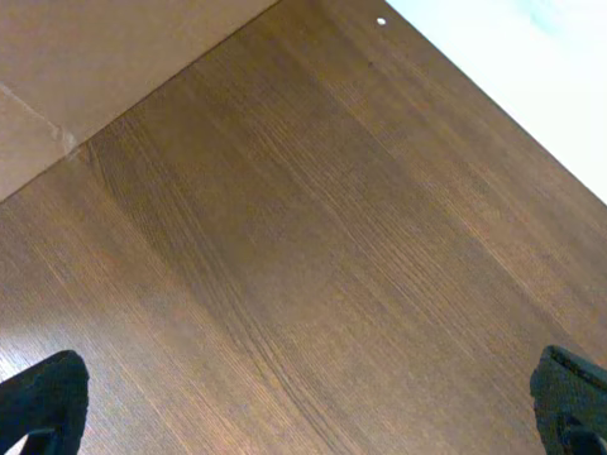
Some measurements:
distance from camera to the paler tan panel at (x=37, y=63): 0.385 meters
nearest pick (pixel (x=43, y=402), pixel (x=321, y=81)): Pixel (x=43, y=402)
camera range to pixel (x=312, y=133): 0.492 meters
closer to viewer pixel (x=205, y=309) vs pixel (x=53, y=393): Pixel (x=53, y=393)
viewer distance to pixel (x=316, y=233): 0.463 meters
